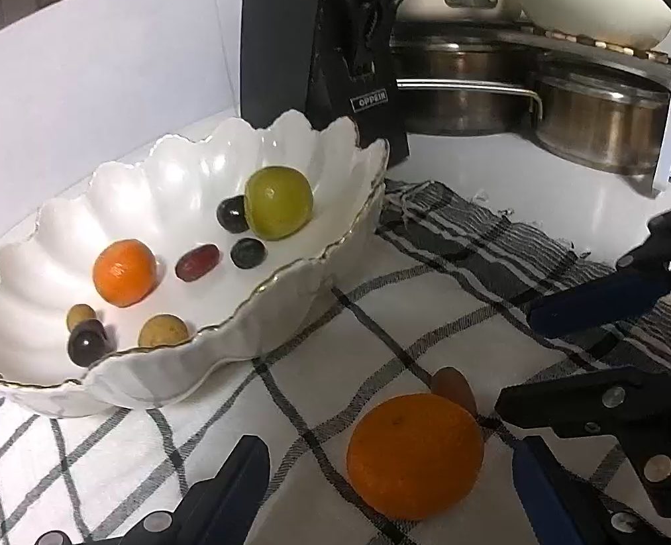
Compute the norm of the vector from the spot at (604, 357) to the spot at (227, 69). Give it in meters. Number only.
0.447

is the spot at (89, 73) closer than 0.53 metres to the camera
Yes.

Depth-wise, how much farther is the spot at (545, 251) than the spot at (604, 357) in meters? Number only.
0.069

